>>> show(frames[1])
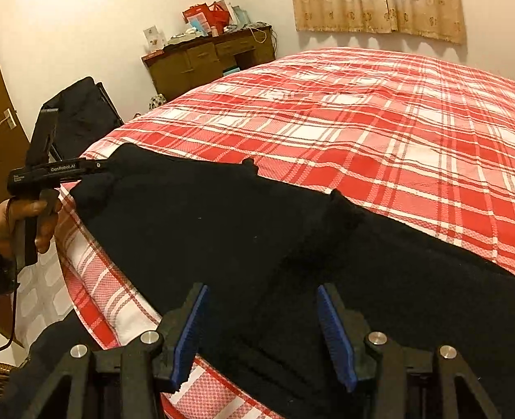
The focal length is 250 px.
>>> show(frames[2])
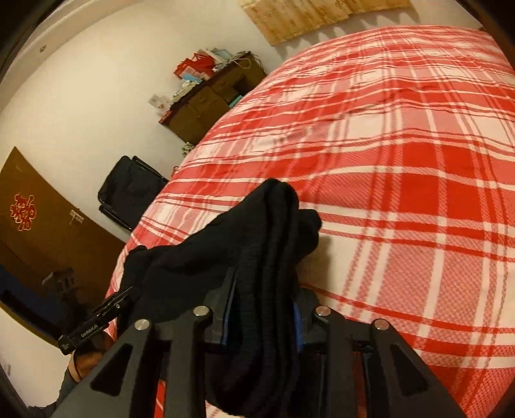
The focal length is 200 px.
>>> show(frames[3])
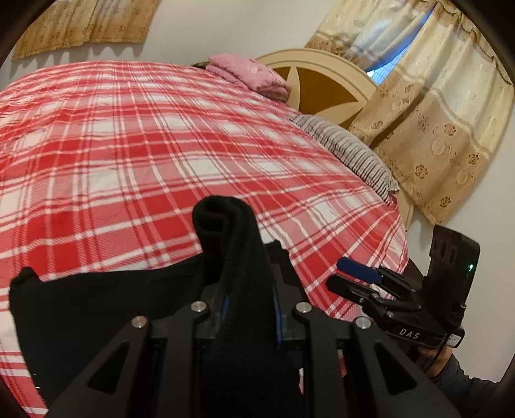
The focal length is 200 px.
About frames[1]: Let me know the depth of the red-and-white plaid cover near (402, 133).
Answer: ~29.5 centimetres
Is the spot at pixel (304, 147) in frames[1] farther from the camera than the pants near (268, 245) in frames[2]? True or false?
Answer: True
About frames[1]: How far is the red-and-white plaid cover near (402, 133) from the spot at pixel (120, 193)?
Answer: ~38.6 centimetres
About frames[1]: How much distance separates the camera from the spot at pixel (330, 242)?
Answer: ~17.3 centimetres
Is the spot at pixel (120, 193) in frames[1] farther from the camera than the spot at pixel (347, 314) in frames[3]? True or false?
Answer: True
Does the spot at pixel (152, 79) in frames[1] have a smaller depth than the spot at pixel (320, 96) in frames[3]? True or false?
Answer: False
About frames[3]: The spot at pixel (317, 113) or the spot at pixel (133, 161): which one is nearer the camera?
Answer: The spot at pixel (133, 161)
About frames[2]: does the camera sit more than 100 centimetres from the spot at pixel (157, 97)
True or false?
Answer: True
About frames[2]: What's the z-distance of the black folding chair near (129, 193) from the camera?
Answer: ~145.5 centimetres
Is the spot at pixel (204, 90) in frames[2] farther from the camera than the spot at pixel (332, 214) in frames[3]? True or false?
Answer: True
